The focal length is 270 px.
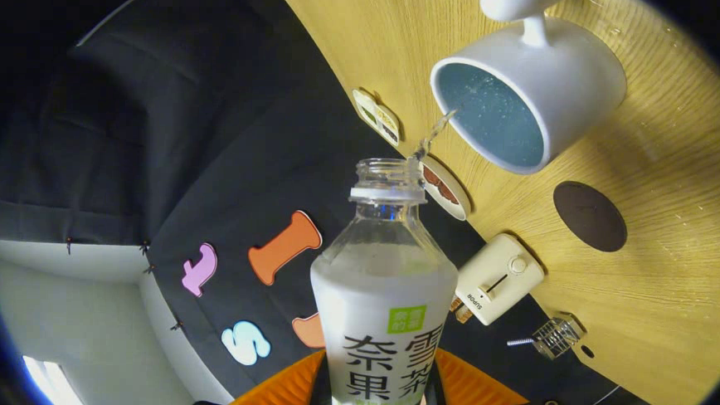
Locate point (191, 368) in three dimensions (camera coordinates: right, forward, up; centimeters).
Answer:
(-102.8, 105.9, -104.9)

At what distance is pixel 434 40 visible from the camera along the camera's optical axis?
0.794 feet

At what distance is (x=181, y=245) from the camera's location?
3.618ft

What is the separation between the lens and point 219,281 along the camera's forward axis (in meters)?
0.96

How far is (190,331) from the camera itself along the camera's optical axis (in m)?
1.00

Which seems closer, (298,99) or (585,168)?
(585,168)

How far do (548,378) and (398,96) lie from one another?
39.58 inches

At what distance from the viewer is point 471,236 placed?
0.72 meters

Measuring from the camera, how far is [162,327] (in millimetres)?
1201

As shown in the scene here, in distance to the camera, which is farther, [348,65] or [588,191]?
[348,65]

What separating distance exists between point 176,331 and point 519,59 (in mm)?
1794

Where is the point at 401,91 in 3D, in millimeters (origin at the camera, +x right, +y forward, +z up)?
(65, 416, 214)

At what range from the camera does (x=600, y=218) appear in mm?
205

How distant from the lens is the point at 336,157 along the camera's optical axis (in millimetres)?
921

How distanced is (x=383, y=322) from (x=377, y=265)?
0.02m

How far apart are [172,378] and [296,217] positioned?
1677mm

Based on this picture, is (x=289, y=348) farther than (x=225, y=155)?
No

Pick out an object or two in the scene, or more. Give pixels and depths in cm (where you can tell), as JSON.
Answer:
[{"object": "cream toaster", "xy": [500, 277], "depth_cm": 40.8}, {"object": "uncapped juice bottle", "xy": [383, 317], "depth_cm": 8.4}, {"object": "white cup", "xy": [533, 85], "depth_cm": 8.5}, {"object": "dark round coaster", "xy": [590, 216], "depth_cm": 22.3}, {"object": "wooden table", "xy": [678, 260]}]
